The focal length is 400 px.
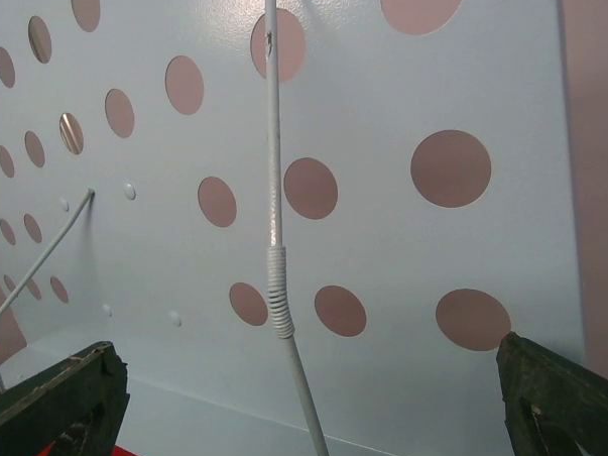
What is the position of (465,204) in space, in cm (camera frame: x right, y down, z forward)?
(4.2, -0.6, 10.1)

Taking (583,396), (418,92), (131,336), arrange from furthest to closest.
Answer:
(131,336), (418,92), (583,396)

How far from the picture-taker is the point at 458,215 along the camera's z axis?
0.103 meters

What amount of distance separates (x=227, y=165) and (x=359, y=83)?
0.061 m

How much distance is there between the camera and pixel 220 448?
0.570ft

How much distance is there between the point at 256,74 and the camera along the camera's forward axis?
126mm

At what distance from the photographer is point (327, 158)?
120 mm

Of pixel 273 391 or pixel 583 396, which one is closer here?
pixel 583 396

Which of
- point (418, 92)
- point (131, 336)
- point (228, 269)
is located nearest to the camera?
point (418, 92)

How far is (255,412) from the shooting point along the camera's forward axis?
0.608 ft

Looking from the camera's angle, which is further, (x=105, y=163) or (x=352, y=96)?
(x=105, y=163)

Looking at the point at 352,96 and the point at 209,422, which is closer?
the point at 352,96

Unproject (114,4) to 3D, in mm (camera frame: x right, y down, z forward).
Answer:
(-73, -86, 152)

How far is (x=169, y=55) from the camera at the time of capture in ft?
0.471

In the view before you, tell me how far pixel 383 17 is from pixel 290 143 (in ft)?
0.148

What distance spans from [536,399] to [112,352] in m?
0.091

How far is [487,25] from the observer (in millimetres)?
86

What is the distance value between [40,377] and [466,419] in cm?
11.6

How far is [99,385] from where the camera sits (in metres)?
0.083

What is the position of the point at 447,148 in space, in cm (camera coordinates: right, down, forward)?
(3.6, -2.0, 9.9)

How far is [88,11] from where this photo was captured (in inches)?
6.33

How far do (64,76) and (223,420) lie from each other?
0.179 metres

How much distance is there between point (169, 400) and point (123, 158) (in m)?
0.130
